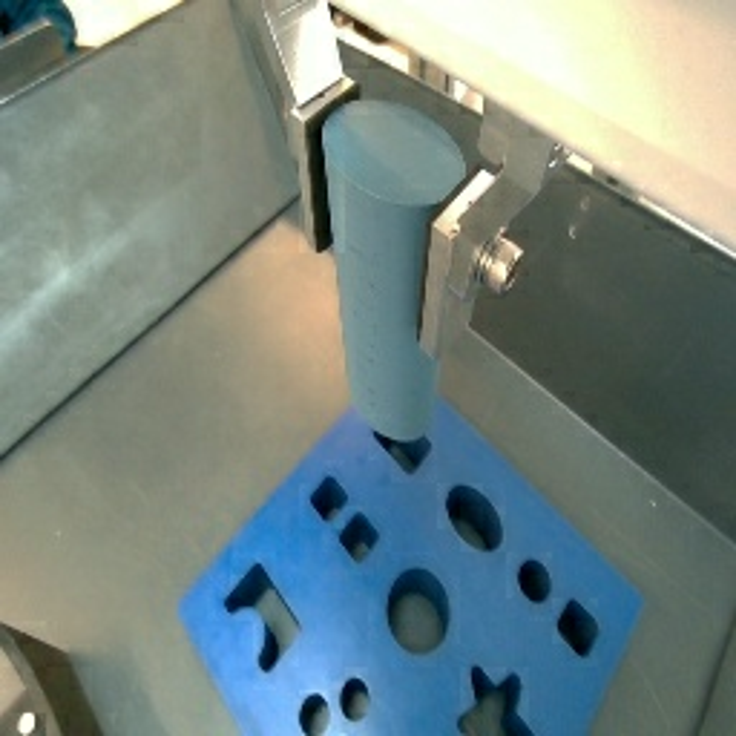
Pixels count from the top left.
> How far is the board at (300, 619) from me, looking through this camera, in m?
0.30
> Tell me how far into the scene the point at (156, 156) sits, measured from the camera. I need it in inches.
19
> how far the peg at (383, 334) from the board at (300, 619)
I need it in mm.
214
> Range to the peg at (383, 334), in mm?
143
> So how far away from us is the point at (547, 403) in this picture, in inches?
17
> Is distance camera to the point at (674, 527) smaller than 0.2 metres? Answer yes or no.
No
